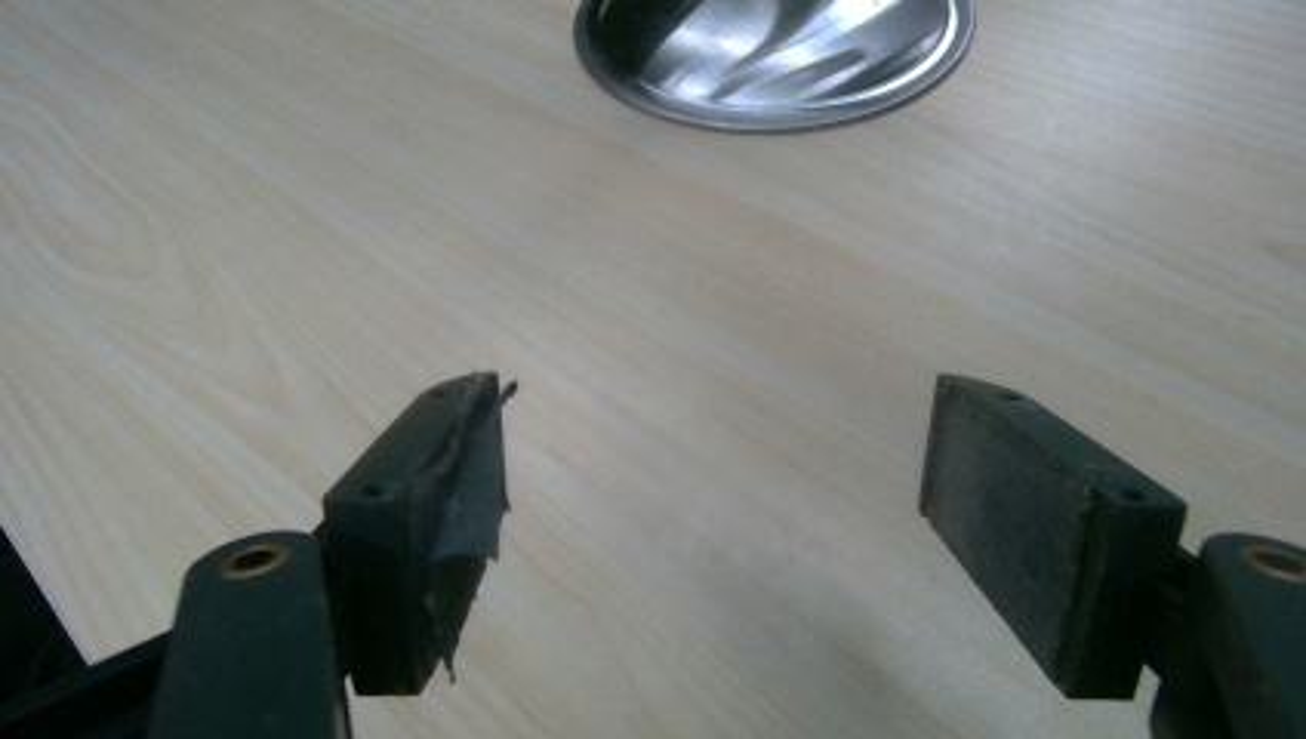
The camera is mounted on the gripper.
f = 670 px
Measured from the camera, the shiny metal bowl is 9.1 in away.
